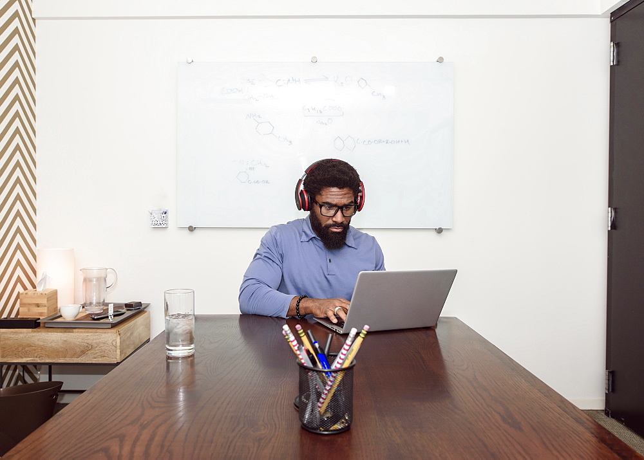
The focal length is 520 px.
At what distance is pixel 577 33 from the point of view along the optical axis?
10.2ft

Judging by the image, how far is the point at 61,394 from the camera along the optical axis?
320cm

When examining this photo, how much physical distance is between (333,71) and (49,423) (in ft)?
8.46

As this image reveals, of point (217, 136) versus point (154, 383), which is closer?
point (154, 383)

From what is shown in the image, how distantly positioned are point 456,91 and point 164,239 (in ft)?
6.46

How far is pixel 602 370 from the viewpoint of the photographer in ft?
10.4

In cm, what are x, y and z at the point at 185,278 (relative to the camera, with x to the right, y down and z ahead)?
(-83, 29, 318)

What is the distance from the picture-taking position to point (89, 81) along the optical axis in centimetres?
312

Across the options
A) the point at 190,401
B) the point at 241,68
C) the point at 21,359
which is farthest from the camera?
the point at 241,68

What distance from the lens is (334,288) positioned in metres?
2.28

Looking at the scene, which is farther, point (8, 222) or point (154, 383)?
point (8, 222)

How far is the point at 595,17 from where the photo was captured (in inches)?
122

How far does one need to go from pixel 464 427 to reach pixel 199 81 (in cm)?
269

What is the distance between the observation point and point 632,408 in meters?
2.84

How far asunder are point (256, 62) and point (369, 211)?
43.8 inches

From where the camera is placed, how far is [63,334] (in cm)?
261

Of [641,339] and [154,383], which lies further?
[641,339]

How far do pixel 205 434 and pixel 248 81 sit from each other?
8.36 feet

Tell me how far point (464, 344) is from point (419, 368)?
307mm

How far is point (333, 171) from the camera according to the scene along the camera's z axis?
226cm

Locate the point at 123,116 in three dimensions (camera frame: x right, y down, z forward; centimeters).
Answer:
(-119, -68, 313)

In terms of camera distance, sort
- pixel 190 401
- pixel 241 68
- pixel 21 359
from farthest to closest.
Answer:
1. pixel 241 68
2. pixel 21 359
3. pixel 190 401

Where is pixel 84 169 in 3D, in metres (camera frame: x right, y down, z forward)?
(-1.42, -0.36, 3.13)
